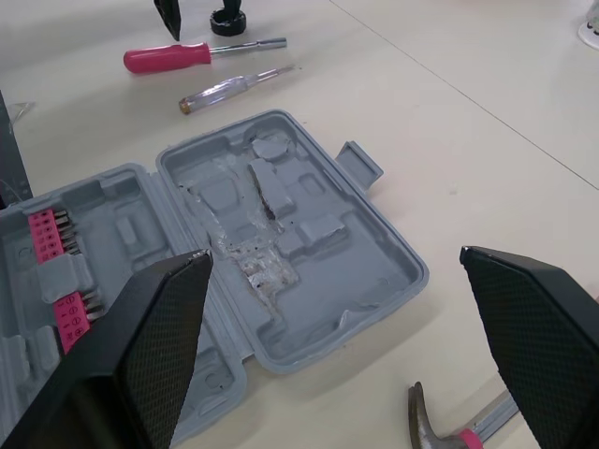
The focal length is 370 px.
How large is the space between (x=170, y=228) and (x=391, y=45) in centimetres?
34.2

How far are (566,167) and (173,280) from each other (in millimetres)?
359

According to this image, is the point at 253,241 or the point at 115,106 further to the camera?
the point at 115,106

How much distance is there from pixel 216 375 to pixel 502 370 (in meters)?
0.161

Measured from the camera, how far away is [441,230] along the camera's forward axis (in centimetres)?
27.8

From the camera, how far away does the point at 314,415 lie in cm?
20.5

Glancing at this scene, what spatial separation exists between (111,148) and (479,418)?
1.133ft

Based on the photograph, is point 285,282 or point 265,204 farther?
point 265,204

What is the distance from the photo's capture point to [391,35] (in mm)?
450

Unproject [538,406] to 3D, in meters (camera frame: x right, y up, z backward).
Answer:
(0.046, -0.035, -0.071)

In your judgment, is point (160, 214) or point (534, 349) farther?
point (160, 214)

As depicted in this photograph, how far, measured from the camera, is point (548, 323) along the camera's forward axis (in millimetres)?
66

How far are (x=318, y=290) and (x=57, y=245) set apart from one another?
0.178 meters

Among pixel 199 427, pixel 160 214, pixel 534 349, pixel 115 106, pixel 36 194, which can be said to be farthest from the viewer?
pixel 115 106

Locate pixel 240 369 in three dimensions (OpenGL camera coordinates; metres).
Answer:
(-0.034, -0.079, -0.201)

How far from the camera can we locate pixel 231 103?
369mm

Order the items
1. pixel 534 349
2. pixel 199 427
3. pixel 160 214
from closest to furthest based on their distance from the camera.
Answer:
pixel 534 349
pixel 199 427
pixel 160 214

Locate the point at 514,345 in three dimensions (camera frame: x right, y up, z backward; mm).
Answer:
(45, -26, -78)

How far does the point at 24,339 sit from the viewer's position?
8.41 inches

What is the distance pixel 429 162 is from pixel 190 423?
266 millimetres

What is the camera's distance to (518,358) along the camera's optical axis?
77mm

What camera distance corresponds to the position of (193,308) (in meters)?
0.087

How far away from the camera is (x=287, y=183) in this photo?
0.956 feet
